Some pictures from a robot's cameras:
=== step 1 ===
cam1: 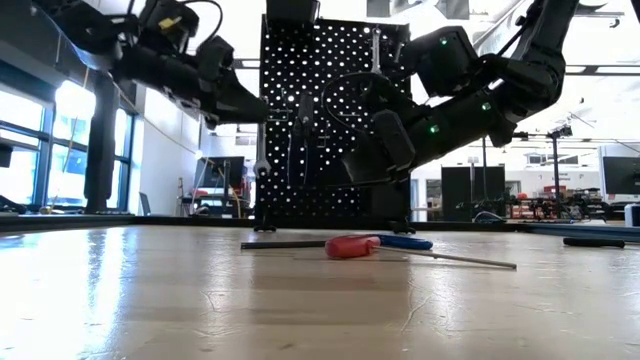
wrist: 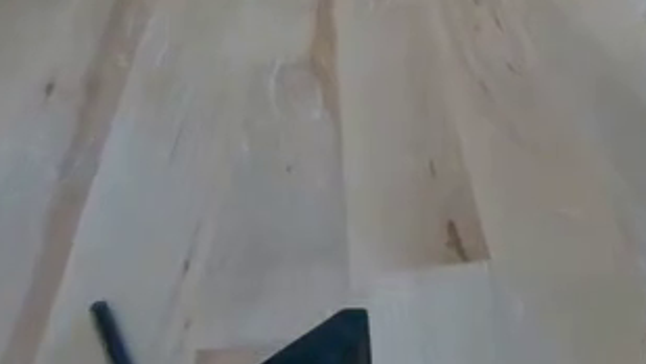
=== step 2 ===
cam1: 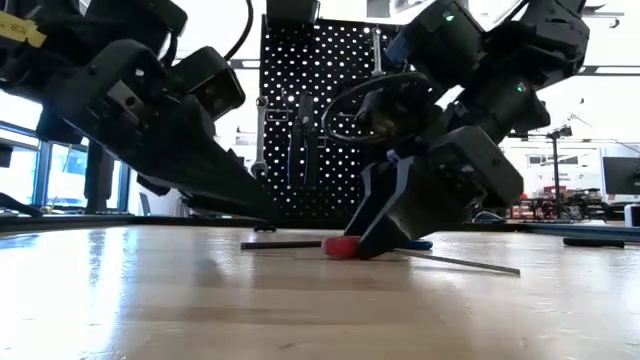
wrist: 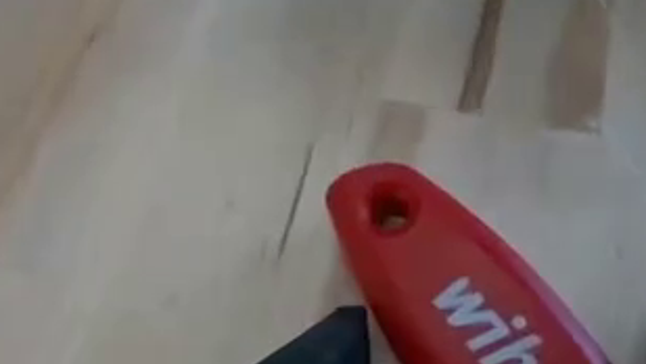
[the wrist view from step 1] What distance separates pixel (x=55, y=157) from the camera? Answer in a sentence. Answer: The depth is 0.269m.
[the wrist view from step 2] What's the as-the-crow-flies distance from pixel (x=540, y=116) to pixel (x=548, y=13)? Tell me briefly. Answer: Just about 0.026m.
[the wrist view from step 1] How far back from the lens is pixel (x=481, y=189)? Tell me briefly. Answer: Approximately 0.228m.
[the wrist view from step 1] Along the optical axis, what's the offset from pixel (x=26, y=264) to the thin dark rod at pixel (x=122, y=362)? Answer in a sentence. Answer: That's about -0.035m.
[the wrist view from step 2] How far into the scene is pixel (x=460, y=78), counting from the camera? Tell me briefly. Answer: 0.133m from the camera.
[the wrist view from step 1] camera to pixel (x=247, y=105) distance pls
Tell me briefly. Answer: 0.282m from the camera.
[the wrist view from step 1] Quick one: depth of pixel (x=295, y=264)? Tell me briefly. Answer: 0.214m from the camera.
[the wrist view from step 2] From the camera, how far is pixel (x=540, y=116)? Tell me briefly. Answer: Looks like 0.126m.
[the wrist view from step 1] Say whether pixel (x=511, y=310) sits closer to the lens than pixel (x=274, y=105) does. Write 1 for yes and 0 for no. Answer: 1
